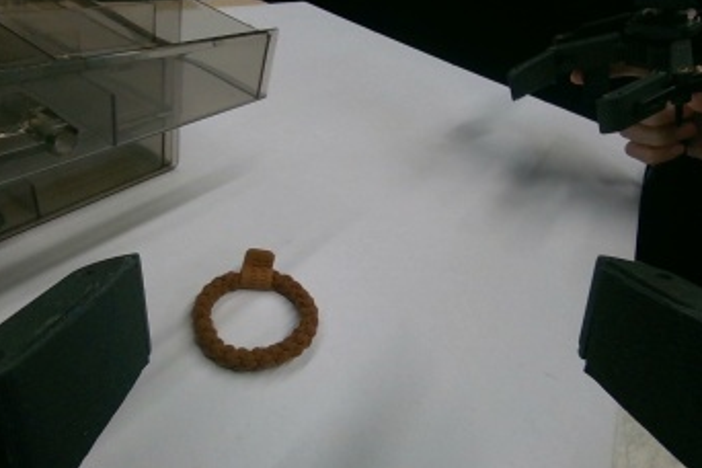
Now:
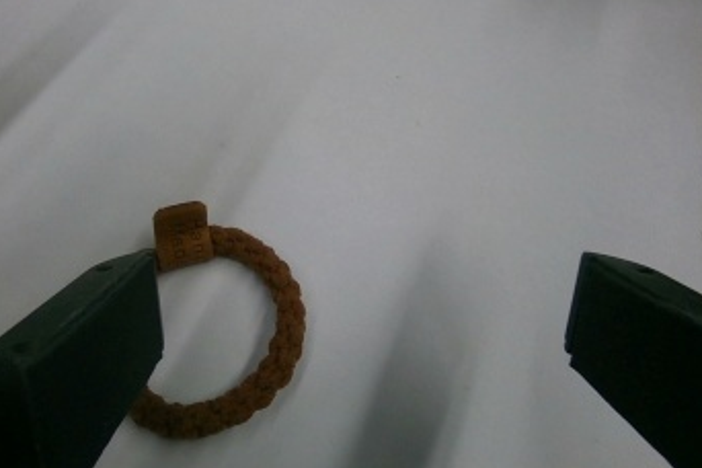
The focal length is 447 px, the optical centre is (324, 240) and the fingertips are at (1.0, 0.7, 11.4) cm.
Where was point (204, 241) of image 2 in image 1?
[268, 275]
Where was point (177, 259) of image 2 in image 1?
[251, 281]
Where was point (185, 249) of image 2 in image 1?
[256, 276]
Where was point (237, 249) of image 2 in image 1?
[285, 284]
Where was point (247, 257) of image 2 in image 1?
[290, 290]
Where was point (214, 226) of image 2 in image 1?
[276, 271]
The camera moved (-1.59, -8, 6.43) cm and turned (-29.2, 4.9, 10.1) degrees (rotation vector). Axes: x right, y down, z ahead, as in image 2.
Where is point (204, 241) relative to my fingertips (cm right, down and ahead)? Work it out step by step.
In image 1: (268, 275)
Lens distortion: small
Without the rotation = (268, 275) rotated by (29.2, -4.9, -10.1) degrees = (207, 49)
Shift in y = 49 - 241 = -192 px
Pixels from centre = 49 - 240 = -191 px
Depth = (focal length * move down - pixels from centre * move ahead) / shift = (447 * (-8) - (-191) * 6.43) / (-192) = (-3576 - (-1228.13)) / (-192) = -2347.87 / (-192) = 12.2 cm
Right of the camera = (x - centre x) * depth / focal length = (204 - 324) * 12.2 / 447 = -3.3 cm
Down from the camera = (y - centre y) * depth / focal length = (241 - 240) * 12.2 / 447 = 0.0 cm
From the fingertips = (right, down, depth) - fingertips = (-3.3, 0.0, 12.2) - (1.0, 0.7, 11.4) = (-4.3, -0.7, 0.8) cm
If I closed now, would that point be between the fingertips? maybe
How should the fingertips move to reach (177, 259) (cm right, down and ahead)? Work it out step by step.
In image 1: (251, 281)
Lens distortion: small
Without the rotation = (251, 281) rotated by (29.2, -4.9, -10.1) degrees = (190, 59)
Shift in y = 59 - 259 = -200 px
Pixels from centre = 59 - 240 = -181 px
Depth = (focal length * move down - pixels from centre * move ahead) / shift = (447 * (-8) - (-181) * 6.43) / (-200) = (-3576 - (-1163.83)) / (-200) = -2412.17 / (-200) = 12.1 cm
Right of the camera = (x - centre x) * depth / focal length = (177 - 324) * 12.1 / 447 = -4.0 cm
Down from the camera = (y - centre y) * depth / focal length = (259 - 240) * 12.1 / 447 = 0.5 cm
From the fingertips = (right, down, depth) - fingertips = (-4.0, 0.5, 12.1) - (1.0, 0.7, 11.4) = (-5.0, -0.2, 0.7) cm
If I closed now, would that point be between the fingertips? maybe
